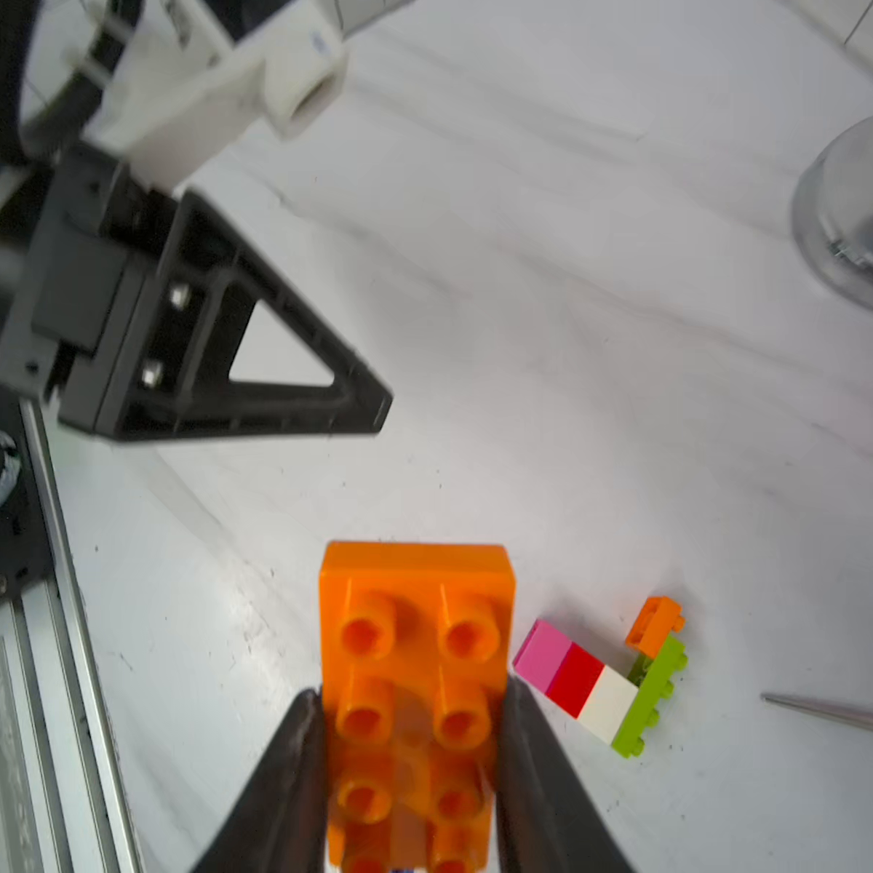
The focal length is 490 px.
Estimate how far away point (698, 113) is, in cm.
41.6
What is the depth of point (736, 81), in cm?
42.0
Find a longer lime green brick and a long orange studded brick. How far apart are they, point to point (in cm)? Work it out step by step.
Longer lime green brick: at (671, 659), depth ≈ 27.1 cm
Long orange studded brick: at (415, 604), depth ≈ 7.6 cm
Offset across the image ≈ 17.0 cm
Depth offset = 27.1 - 7.6 = 19.5 cm
Straight-line distance = √(offset across the image² + depth offset²) = √(17.0² + 19.5²) = 25.9 cm
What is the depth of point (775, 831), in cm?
26.3
